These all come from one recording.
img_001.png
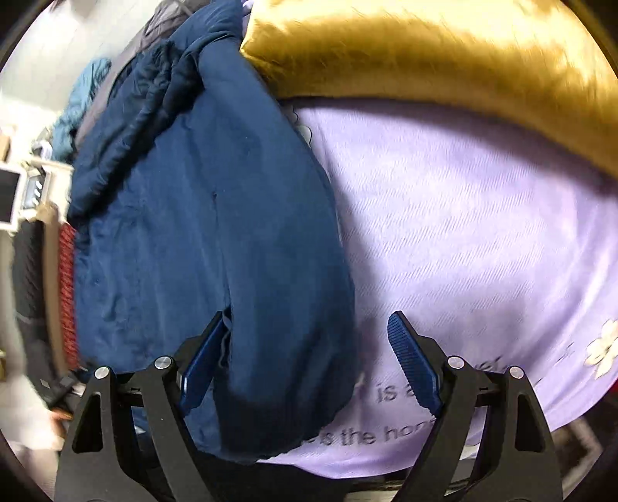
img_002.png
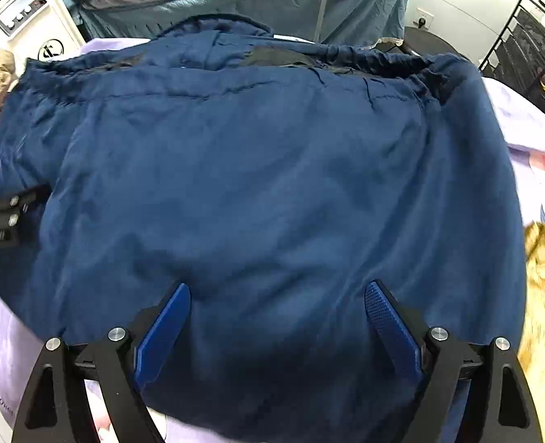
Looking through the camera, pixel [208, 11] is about 61.0 cm away.
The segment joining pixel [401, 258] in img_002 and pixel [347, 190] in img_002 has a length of 4.2 cm.
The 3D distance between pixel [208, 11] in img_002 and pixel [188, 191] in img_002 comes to 86.8 cm.
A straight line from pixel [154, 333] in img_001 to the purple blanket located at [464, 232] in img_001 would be 29.4 cm long.
